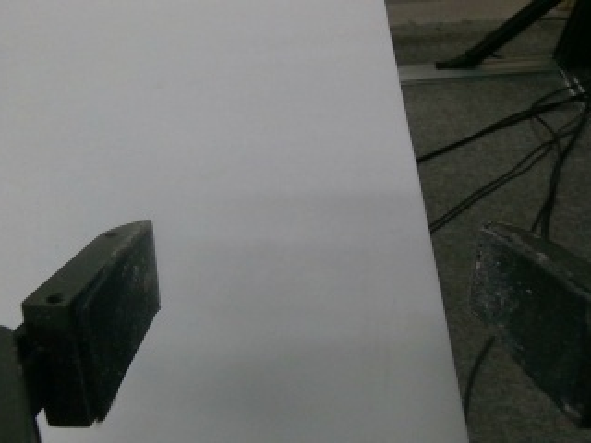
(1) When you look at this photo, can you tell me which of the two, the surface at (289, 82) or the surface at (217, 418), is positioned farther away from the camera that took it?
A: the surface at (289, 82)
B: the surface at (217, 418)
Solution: A: the surface at (289, 82)
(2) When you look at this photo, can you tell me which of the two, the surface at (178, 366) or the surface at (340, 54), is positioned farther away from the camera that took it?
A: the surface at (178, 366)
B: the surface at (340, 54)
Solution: B: the surface at (340, 54)
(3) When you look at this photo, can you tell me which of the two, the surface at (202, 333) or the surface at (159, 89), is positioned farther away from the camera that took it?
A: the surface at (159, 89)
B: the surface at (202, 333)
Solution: A: the surface at (159, 89)
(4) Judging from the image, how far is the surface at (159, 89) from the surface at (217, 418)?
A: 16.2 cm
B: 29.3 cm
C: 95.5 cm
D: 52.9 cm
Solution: A: 16.2 cm
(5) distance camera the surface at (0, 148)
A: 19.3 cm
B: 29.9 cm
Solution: A: 19.3 cm
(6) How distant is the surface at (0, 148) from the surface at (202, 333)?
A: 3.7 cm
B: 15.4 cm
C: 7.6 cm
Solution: B: 15.4 cm
